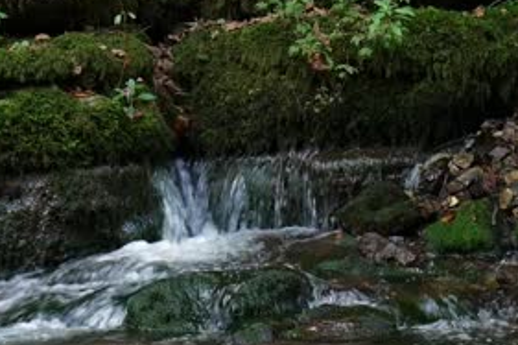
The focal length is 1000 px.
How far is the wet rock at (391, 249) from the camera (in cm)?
675.0
